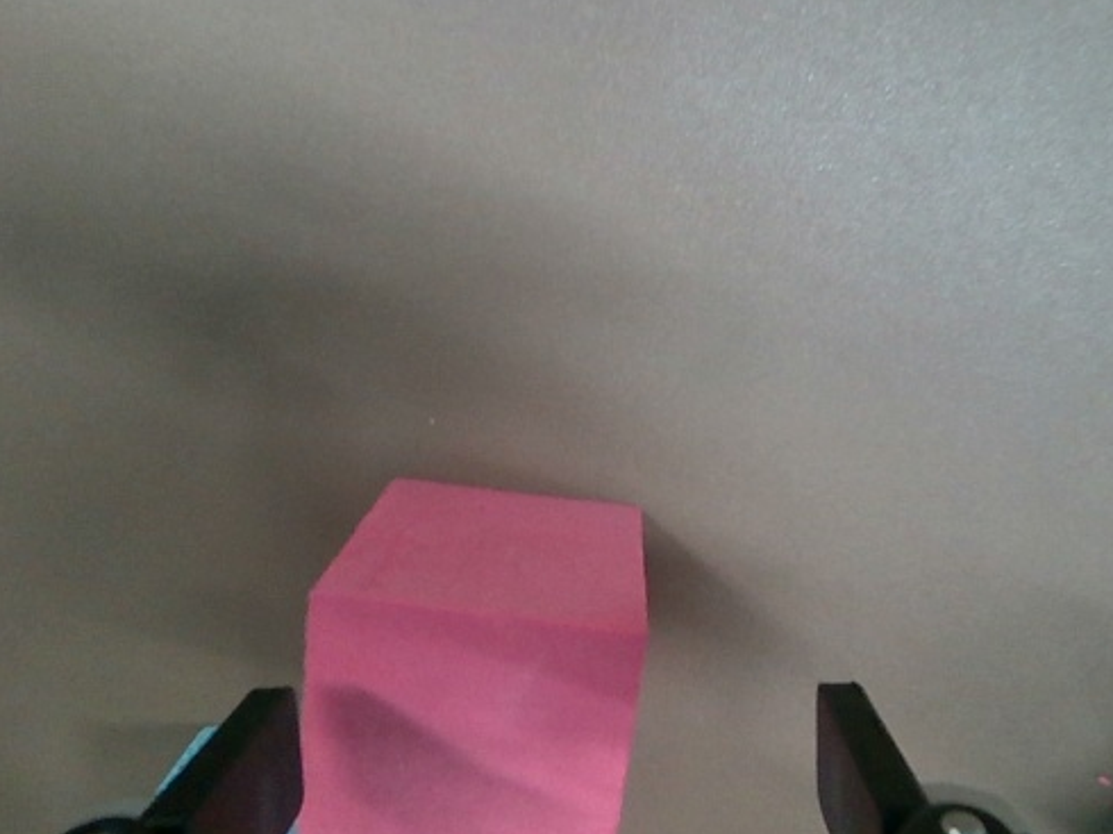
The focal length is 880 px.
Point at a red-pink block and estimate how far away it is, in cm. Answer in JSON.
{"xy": [480, 616], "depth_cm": 14.7}
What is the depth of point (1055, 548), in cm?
20.5
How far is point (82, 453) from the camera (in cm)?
20.6
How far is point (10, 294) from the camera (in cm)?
19.9
